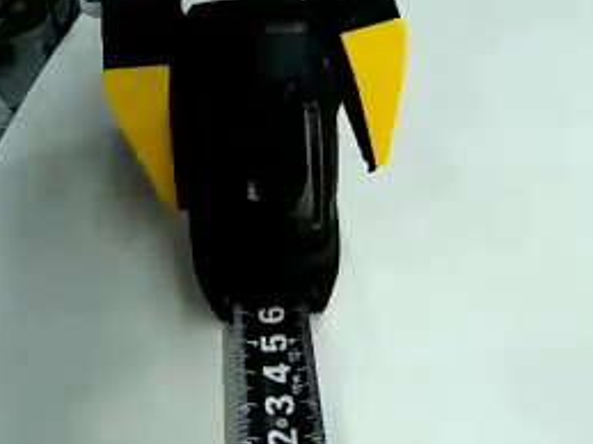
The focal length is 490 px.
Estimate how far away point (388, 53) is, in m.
0.139
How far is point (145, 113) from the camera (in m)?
0.144
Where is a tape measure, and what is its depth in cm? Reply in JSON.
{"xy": [275, 383], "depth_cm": 13.3}
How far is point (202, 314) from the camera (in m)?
0.168
